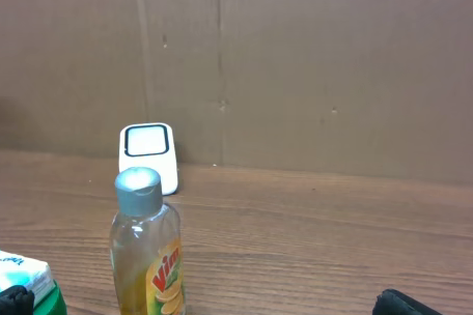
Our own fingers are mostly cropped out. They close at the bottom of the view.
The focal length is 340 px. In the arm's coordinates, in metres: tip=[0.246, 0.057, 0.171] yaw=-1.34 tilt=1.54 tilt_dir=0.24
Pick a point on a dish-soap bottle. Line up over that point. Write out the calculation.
Dish-soap bottle: pixel (146, 249)
Spot straight below the gripper: below the picture
Offset right in the picture ≈ -0.050 m
Offset up in the picture ≈ 0.119 m
Picture right, in the arm's axes = (cos(yaw), sin(yaw)) = (cos(-1.34), sin(-1.34)) = (0.229, -0.973)
Picture up, in the arm's axes = (-sin(yaw), cos(yaw)) = (0.973, 0.229)
Move = offset right × picture right + offset up × picture up = -0.050 × (0.229, -0.973) + 0.119 × (0.973, 0.229) = (0.104, 0.076) m
New position = tip + move = (0.246, 0.057) + (0.104, 0.076) = (0.350, 0.133) m
Distance to move = √(0.104² + 0.076²) = 0.129 m
Lined up before the move (within 0.02 m)? 0.129 ≥ 0.02, so no
